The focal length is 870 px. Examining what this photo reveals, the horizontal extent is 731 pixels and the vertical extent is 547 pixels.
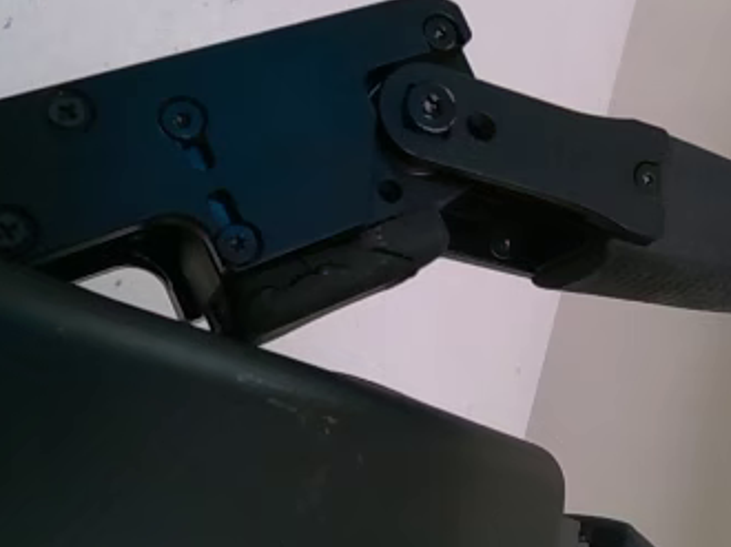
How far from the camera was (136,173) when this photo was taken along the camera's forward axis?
8.0 centimetres

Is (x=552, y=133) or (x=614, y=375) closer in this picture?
(x=552, y=133)

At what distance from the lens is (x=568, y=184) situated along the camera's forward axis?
0.289 ft

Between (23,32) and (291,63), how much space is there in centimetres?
18.1

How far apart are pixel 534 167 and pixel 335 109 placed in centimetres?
2.1

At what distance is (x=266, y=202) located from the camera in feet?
0.272

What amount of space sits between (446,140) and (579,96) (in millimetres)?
571

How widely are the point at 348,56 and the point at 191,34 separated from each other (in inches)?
8.65

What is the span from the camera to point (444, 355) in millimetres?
479

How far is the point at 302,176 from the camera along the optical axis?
0.084 metres

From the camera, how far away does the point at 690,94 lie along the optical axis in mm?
646

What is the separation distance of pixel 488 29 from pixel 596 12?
7.58 inches

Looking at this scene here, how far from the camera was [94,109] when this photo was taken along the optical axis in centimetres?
8.0

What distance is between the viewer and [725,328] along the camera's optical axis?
567 mm

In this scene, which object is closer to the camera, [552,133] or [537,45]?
[552,133]

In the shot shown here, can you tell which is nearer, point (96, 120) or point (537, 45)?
point (96, 120)

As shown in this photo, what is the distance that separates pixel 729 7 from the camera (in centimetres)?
65.7

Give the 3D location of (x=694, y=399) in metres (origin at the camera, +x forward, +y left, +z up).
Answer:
(0.562, -0.220, -0.085)

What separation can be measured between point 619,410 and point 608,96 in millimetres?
256

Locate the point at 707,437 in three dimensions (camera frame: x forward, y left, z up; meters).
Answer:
(0.550, -0.224, -0.108)

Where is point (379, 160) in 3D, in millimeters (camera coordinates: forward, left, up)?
(86, -2, 11)
